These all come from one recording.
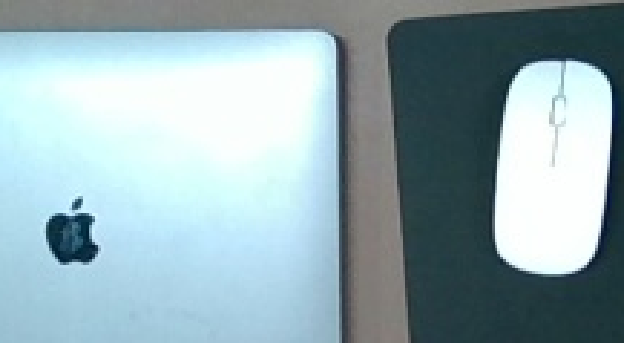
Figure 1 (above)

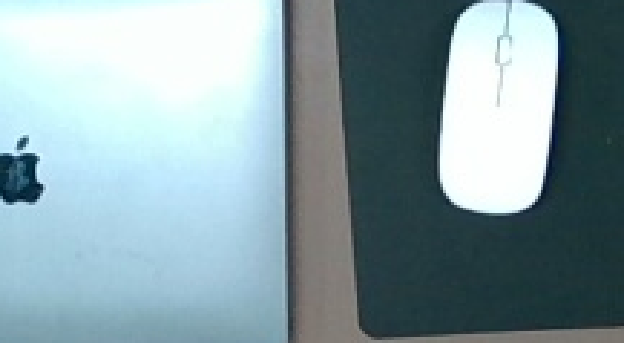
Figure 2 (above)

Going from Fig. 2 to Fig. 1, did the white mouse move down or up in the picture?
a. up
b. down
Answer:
b. down
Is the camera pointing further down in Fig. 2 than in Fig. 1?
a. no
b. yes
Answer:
b. yes
